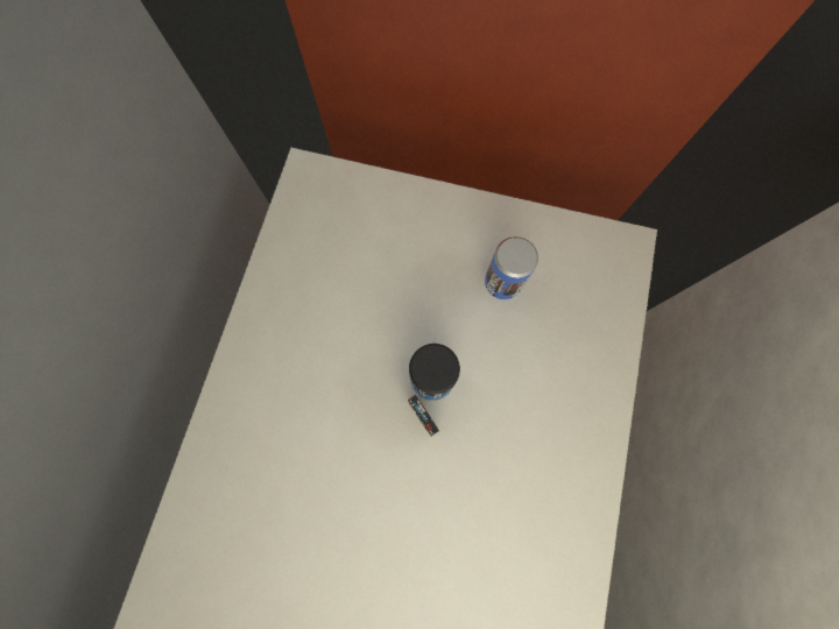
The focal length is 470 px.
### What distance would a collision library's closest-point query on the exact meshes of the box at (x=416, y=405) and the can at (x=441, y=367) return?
about 7 mm

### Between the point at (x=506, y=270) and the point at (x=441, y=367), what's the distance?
about 173 mm

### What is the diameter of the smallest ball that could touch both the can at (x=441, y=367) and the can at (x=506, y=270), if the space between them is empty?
about 138 mm

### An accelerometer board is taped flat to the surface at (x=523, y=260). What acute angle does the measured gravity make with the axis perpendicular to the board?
about 0°

